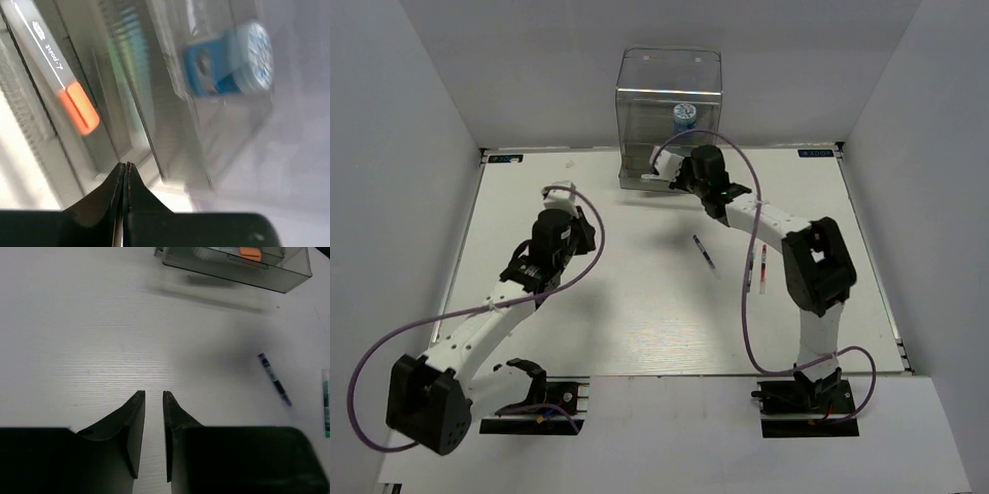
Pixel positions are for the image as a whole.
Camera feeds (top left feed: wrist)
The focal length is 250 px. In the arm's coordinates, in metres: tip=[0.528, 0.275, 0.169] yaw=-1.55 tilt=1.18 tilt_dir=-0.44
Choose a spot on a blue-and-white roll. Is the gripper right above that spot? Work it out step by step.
Blue-and-white roll: pixel (231, 62)
Going straight down, the gripper lands at: (22, 165)
Error right in the picture ≈ 0.116 m
Error up in the picture ≈ 0.098 m
Picture right, in the arm's axes = (cos(yaw), sin(yaw)) = (cos(-1.55), sin(-1.55)) = (0.021, -1.000)
Picture up, in the arm's axes = (-sin(yaw), cos(yaw)) = (1.000, 0.021)
Move = error right * picture right + error up * picture up = 0.116 * (0.021, -1.000) + 0.098 * (1.000, 0.021) = (0.100, -0.114) m
Target = tip + move = (0.528, 0.275) + (0.100, -0.114) = (0.628, 0.161) m
Distance to move = sqrt(0.100^2 + (-0.114)^2) = 0.152 m
Lined up (within 0.02 m)? 0.152 >= 0.02, so no
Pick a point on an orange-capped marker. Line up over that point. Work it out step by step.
Orange-capped marker: pixel (53, 74)
Going straight down, the gripper lands at: (22, 165)
Error right in the picture ≈ -0.010 m, ignoring height (the point only appears right of the landing spot because of the viewpoint)
Error up in the picture ≈ 0.073 m
Picture right, in the arm's axes = (cos(yaw), sin(yaw)) = (cos(-1.55), sin(-1.55)) = (0.021, -1.000)
Picture up, in the arm's axes = (-sin(yaw), cos(yaw)) = (1.000, 0.021)
Move = error right * picture right + error up * picture up = -0.010 * (0.021, -1.000) + 0.073 * (1.000, 0.021) = (0.073, 0.012) m
Target = tip + move = (0.528, 0.275) + (0.073, 0.012) = (0.601, 0.287) m
Distance to move = sqrt(0.073^2 + 0.012^2) = 0.074 m
Lined up to begin with (within 0.02 m)? 0.074 >= 0.02, so no
